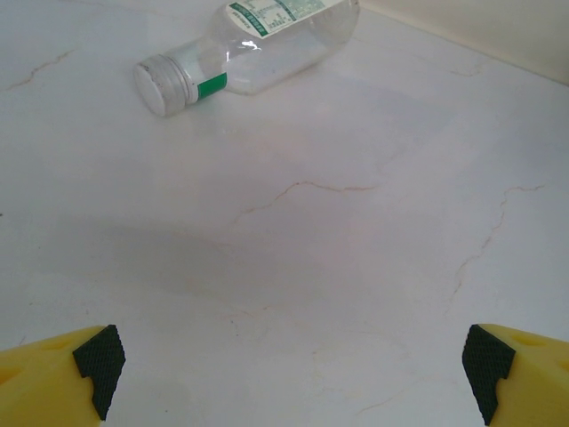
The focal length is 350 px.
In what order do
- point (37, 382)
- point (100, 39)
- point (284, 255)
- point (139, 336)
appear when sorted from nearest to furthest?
point (37, 382), point (139, 336), point (284, 255), point (100, 39)

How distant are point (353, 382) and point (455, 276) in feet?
0.429

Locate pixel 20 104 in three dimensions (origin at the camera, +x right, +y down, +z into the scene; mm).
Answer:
(-186, -76, 243)

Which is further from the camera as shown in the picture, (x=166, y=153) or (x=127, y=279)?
(x=166, y=153)

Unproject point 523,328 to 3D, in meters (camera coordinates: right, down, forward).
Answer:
(0.196, 0.095, 0.285)

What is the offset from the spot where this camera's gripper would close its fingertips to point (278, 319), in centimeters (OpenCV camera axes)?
(-0.6, 3.5, 13.5)

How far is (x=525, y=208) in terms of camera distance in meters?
0.358

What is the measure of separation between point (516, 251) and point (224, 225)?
0.273m

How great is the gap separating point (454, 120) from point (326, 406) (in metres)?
0.331

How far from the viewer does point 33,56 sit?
264mm

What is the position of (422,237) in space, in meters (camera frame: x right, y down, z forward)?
(0.117, 0.021, 0.297)

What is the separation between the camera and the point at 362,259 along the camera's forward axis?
0.269 m

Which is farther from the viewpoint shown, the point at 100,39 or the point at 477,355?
the point at 100,39

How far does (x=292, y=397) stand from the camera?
209mm

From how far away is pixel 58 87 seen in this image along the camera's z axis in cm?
25.8

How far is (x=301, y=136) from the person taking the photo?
309mm

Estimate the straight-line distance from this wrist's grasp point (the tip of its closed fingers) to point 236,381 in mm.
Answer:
131

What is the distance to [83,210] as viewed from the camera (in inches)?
8.76

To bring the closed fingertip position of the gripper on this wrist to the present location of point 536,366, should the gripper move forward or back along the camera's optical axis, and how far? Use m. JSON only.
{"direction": "back", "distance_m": 0.026}

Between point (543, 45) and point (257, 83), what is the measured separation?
1.541 ft

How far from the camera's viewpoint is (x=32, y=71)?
0.847ft

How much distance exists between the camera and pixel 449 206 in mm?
325

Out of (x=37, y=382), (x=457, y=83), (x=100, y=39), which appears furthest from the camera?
(x=457, y=83)

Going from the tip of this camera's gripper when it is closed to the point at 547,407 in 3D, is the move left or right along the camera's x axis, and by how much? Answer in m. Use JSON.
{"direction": "right", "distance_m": 0.048}

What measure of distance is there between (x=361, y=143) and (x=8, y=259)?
27.9cm

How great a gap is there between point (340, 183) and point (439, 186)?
108 mm
